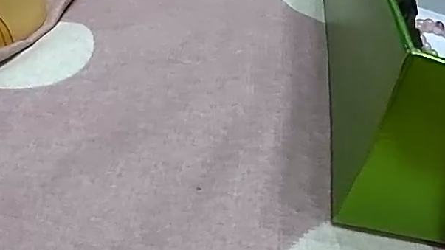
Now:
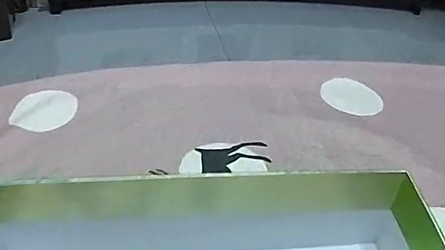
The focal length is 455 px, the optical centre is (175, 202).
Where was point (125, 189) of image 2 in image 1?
out of view
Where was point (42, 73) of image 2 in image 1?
out of view
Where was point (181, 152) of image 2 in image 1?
out of view
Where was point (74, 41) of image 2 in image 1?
out of view
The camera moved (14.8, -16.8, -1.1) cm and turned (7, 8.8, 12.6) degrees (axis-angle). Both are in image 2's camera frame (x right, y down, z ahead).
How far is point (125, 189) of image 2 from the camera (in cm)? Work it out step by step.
Match in image 1: out of view, so can't triangulate
Depth ≈ 26.4 cm
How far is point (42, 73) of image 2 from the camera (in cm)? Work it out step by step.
Match in image 1: out of view, so can't triangulate
Depth ≈ 137.1 cm
